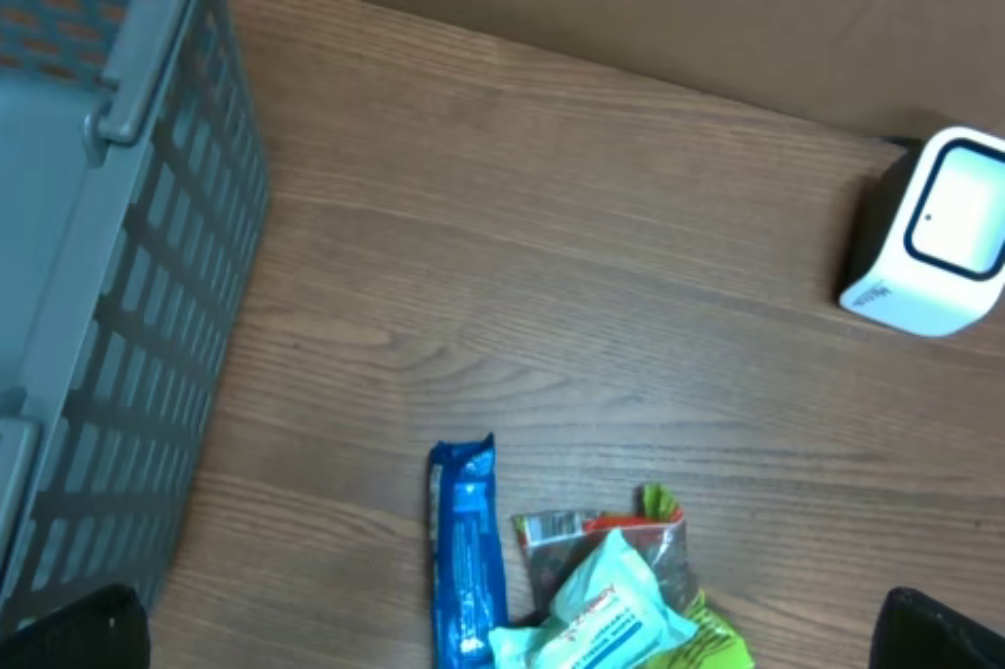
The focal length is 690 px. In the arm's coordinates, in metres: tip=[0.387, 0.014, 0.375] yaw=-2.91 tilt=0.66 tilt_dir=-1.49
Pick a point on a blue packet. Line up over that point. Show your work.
Blue packet: pixel (466, 570)
Where the gripper would land: (432, 542)
Offset right in the picture ~ 0.022 m
Offset up in the picture ~ -0.017 m
Picture right, in the arm's axes = (cos(yaw), sin(yaw)) = (cos(-2.91), sin(-2.91)) = (-0.973, -0.230)
Picture up, in the arm's axes = (-sin(yaw), cos(yaw)) = (0.230, -0.973)
Move = offset right * picture right + offset up * picture up = 0.022 * (-0.973, -0.230) + (-0.017) * (0.230, -0.973) = (-0.025, 0.011) m
Target = tip + move = (0.387, 0.014) + (-0.025, 0.011) = (0.362, 0.025) m
Length of the move = sqrt((-0.025)**2 + 0.011**2) = 0.027 m
Lined up before the move (within 0.02 m)? 0.027 >= 0.02, so no
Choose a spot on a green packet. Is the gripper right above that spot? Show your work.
Green packet: pixel (711, 659)
Where the gripper would land: (432, 542)
Offset right in the picture ~ 0.188 m
Offset up in the picture ~ -0.077 m
Picture right, in the arm's axes = (cos(yaw), sin(yaw)) = (cos(-2.91), sin(-2.91)) = (-0.973, -0.230)
Picture up, in the arm's axes = (-sin(yaw), cos(yaw)) = (0.230, -0.973)
Move = offset right * picture right + offset up * picture up = 0.188 * (-0.973, -0.230) + (-0.077) * (0.230, -0.973) = (-0.201, 0.032) m
Target = tip + move = (0.387, 0.014) + (-0.201, 0.032) = (0.186, 0.046) m
Length of the move = sqrt((-0.201)**2 + 0.032**2) = 0.204 m
Lined up (within 0.02 m)? 0.204 >= 0.02, so no
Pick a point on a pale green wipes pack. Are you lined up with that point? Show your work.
Pale green wipes pack: pixel (612, 625)
Where the gripper would land: (432, 542)
Offset right in the picture ~ 0.103 m
Offset up in the picture ~ -0.046 m
Picture right, in the arm's axes = (cos(yaw), sin(yaw)) = (cos(-2.91), sin(-2.91)) = (-0.973, -0.230)
Picture up, in the arm's axes = (-sin(yaw), cos(yaw)) = (0.230, -0.973)
Move = offset right * picture right + offset up * picture up = 0.103 * (-0.973, -0.230) + (-0.046) * (0.230, -0.973) = (-0.111, 0.021) m
Target = tip + move = (0.387, 0.014) + (-0.111, 0.021) = (0.276, 0.035) m
Length of the move = sqrt((-0.111)**2 + 0.021**2) = 0.113 m
Lined up (within 0.02 m)? 0.113 >= 0.02, so no
